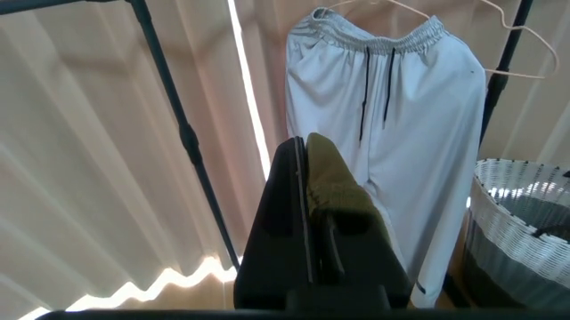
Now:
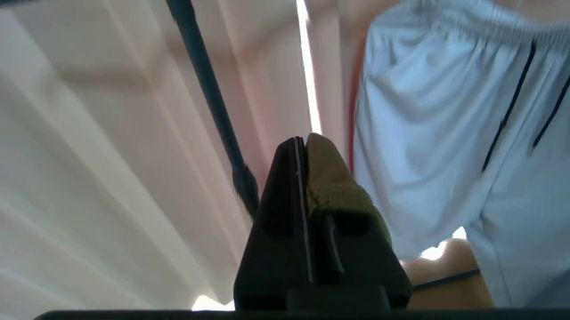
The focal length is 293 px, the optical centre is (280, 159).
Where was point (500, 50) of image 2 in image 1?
[356, 53]
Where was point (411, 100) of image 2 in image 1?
[312, 87]
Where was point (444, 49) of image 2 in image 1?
[326, 51]
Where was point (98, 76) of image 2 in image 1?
[90, 61]
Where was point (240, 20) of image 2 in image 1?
[194, 27]
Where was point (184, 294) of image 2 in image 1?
[155, 263]
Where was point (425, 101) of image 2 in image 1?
[322, 89]
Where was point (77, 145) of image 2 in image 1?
[71, 114]
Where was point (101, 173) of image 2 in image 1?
[87, 140]
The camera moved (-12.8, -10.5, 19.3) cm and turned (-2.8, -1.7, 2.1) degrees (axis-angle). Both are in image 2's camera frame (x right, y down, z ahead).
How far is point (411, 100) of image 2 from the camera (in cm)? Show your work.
In image 1: (312, 87)
Lens distortion: small
Without the rotation = (312, 87) rotated by (2.8, 1.7, -2.1) degrees = (318, 70)
Disparity in x = 318 - 411 = -93 px
Pixels from centre = 318 - 280 = 38 px
Depth = (focal length * move right - pixels from centre * move ahead) / disparity = (293 * (-12.8) - 38 * 19.3) / (-93) = (-3750.4 - 733.4) / (-93) = -4483.8 / (-93) = 48.2 cm
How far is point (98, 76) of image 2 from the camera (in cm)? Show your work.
In image 1: (90, 61)
Lens distortion: small
Without the rotation = (90, 61) rotated by (2.8, 1.7, -2.1) degrees = (95, 54)
Disparity in y = 54 - 76 = -22 px
Pixels from centre = 54 - 159 = -105 px
Depth = (focal length * move down - pixels from centre * move ahead) / disparity = (293 * (-10.5) - (-105) * 19.3) / (-22) = (-3076.5 - (-2026.5)) / (-22) = -1050 / (-22) = 47.7 cm
